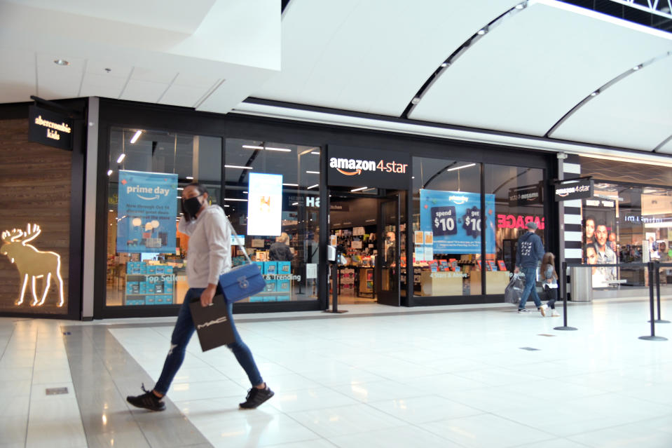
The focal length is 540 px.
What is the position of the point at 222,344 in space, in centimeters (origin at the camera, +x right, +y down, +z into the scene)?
(-69, 74, 331)

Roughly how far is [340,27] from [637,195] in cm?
1016

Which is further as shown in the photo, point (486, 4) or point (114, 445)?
point (486, 4)

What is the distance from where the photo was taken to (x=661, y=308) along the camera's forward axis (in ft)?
33.9

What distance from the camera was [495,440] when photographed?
2877 millimetres

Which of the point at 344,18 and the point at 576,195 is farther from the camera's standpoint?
the point at 576,195

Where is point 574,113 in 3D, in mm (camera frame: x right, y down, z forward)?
(4550, -2095, 10320)

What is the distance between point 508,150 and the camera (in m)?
11.6

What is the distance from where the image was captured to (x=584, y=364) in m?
4.96

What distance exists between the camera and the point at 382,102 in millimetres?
9047

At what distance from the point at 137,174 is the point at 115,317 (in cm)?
217

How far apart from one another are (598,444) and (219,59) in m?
5.18

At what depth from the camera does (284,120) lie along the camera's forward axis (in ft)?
30.4

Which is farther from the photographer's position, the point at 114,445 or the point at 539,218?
the point at 539,218

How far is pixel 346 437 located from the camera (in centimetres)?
292

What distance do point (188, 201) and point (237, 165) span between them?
5556 millimetres

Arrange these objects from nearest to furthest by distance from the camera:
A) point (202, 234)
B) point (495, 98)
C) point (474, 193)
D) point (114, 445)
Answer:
point (114, 445)
point (202, 234)
point (495, 98)
point (474, 193)

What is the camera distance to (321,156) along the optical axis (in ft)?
31.7

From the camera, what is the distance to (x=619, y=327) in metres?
7.53

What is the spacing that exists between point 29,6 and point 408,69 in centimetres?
515

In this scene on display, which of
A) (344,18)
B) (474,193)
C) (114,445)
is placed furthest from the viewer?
(474,193)

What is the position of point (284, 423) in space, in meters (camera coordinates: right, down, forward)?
(-0.30, 1.17, 3.17)

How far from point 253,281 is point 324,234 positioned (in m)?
6.09
